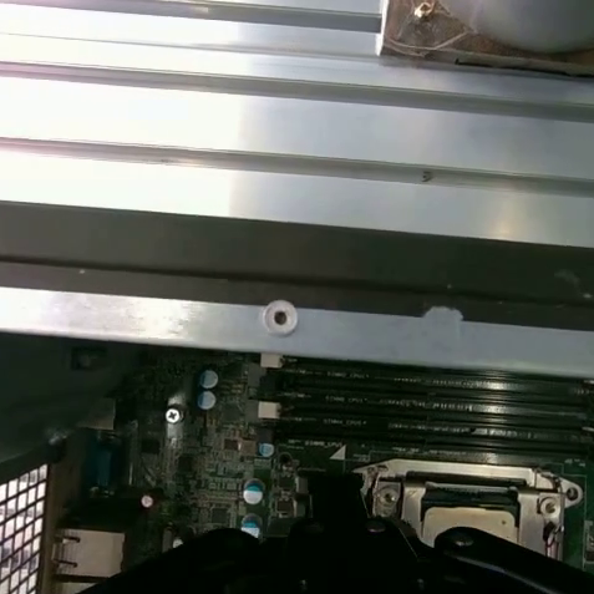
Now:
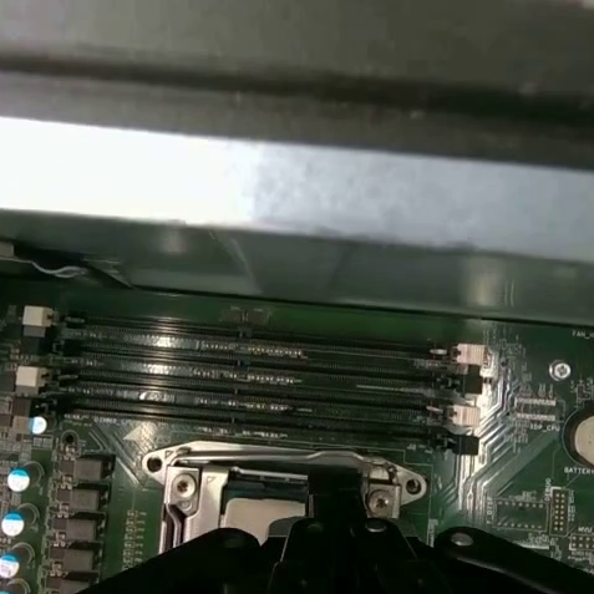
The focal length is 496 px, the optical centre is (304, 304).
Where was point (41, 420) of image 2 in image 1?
[269, 444]
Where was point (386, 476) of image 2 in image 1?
[551, 485]
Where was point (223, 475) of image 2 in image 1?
[422, 488]
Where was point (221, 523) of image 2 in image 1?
[420, 527]
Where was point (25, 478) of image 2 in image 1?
[258, 493]
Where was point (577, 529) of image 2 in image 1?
out of view
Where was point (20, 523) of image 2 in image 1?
[256, 531]
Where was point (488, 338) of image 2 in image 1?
out of view
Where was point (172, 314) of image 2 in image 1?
hidden
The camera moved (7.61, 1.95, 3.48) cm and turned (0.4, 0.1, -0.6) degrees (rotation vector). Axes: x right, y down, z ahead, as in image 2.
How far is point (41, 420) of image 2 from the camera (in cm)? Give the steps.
In image 1: (269, 444)
Lens distortion: small
With the camera's turn undone = (269, 444) rotated by (-0.4, -0.1, 0.6) degrees = (267, 447)
Shift in x = 267 - 41 = 226 px
Pixels from centre = 267 - 304 = -37 px
Depth = (focal length × move right - pixels from centre × move ahead) / shift = (496 × 7.61 - (-37) × 3.48) / 226 = (3774.56 - (-128.76)) / 226 = 3903.32 / 226 = 17.3 cm
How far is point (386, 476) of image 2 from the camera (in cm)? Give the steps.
In image 1: (551, 485)
Lens distortion: small
With the camera's turn undone = (551, 485) rotated by (-0.4, -0.1, 0.6) degrees = (549, 491)
Shift in x = 549 - 386 = 163 px
Pixels from centre = 549 - 304 = 245 px
Depth = (focal length × move right - pixels from centre × move ahead) / shift = (496 × 7.61 - 245 × 3.48) / 163 = (3774.56 - 852.6) / 163 = 2921.96 / 163 = 17.9 cm
